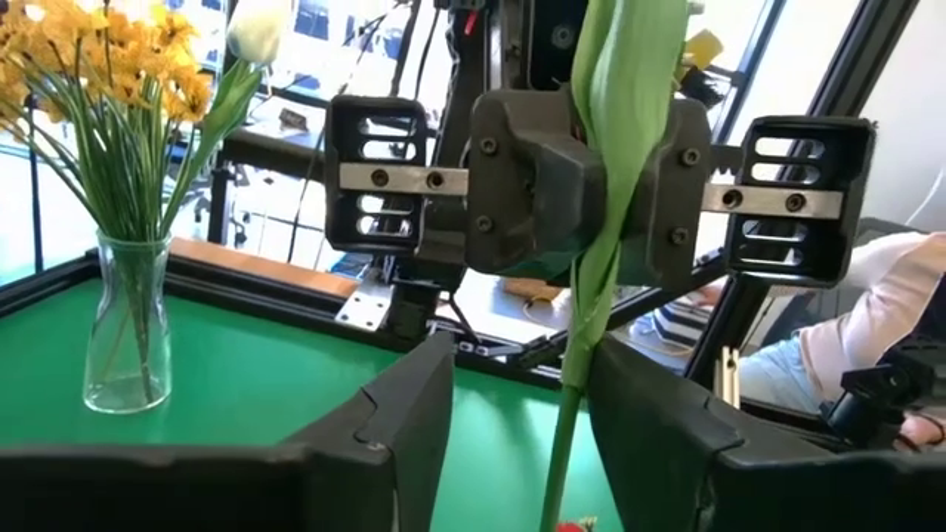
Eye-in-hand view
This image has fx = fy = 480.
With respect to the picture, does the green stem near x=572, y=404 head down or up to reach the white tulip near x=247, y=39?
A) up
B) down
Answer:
A) up
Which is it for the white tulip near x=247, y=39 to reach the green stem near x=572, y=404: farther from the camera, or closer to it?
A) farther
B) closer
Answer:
B) closer
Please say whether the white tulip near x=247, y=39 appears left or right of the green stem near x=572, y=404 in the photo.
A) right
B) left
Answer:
B) left
